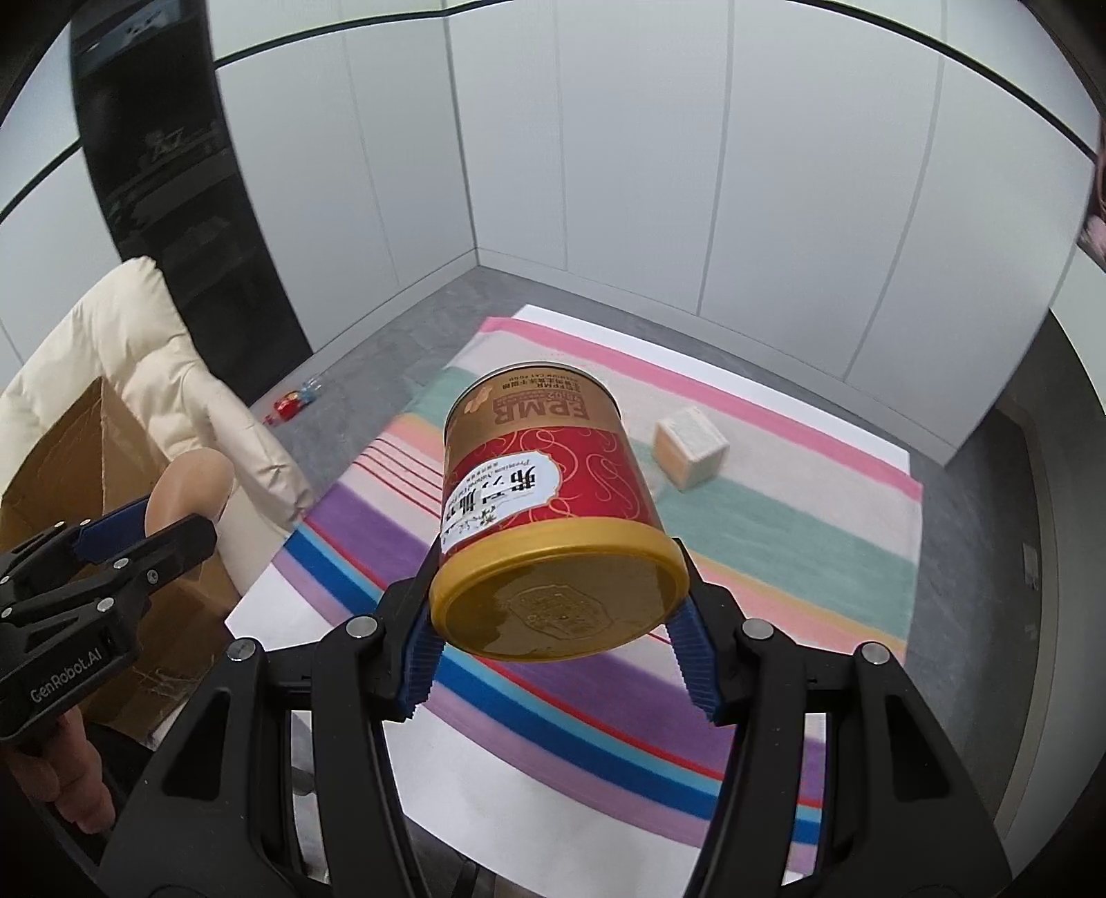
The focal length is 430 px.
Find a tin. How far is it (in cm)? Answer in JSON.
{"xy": [558, 556], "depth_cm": 7.1}
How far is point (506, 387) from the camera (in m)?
0.11
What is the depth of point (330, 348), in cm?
120.9
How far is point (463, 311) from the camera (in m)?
1.37
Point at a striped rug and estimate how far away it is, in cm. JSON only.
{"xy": [808, 525], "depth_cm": 33.8}
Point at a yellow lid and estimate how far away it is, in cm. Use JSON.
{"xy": [570, 587], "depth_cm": 7.7}
